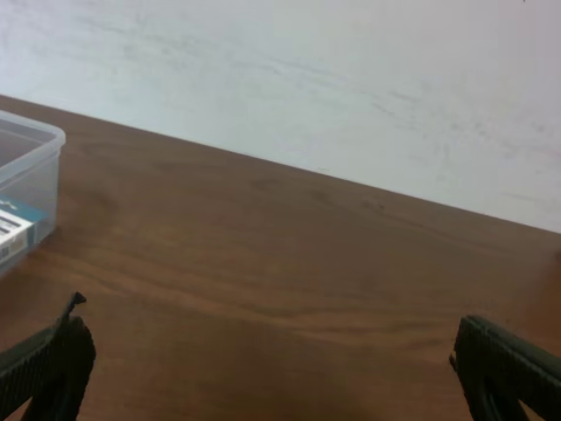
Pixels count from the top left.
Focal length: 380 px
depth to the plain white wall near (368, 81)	0.541 metres
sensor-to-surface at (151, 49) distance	0.529 metres
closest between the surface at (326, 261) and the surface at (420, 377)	the surface at (420, 377)
